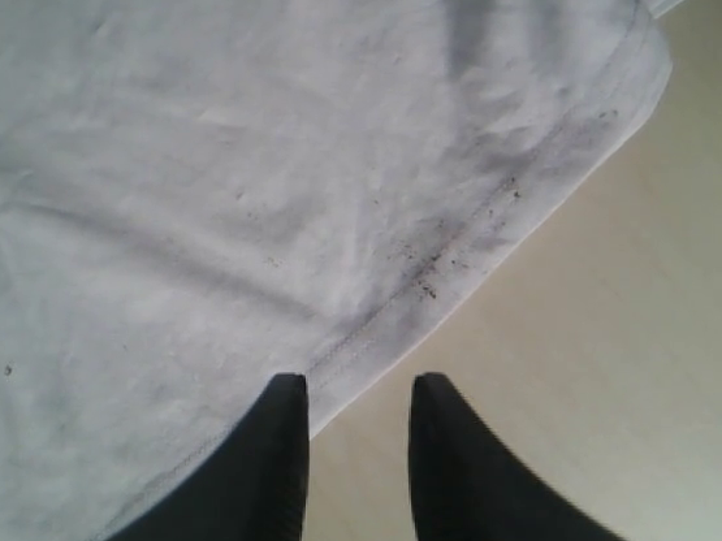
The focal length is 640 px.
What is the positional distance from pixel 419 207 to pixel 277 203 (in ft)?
0.17

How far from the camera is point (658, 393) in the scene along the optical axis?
261 millimetres

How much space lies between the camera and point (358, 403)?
251 millimetres

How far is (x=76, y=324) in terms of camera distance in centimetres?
23.7

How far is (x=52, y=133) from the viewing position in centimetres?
22.4

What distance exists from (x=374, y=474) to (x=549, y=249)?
0.365 feet

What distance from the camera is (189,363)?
0.796 feet

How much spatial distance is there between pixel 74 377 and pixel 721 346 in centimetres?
24.9

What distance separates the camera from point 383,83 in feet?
0.75

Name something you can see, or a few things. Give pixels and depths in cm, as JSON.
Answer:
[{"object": "bare table", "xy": [618, 345], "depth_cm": 25.6}, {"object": "white T-shirt", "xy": [203, 152], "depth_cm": 22.9}]

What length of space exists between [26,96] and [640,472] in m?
0.27

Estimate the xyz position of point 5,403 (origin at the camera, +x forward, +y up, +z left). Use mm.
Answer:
(240, -49, 131)

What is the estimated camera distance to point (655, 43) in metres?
0.23

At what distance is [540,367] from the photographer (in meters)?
0.26

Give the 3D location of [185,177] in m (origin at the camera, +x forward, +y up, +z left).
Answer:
(0.230, 0.034, 0.063)

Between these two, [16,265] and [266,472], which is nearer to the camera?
[266,472]

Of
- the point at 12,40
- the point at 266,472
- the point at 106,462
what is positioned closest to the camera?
the point at 266,472

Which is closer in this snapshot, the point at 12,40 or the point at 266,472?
the point at 266,472
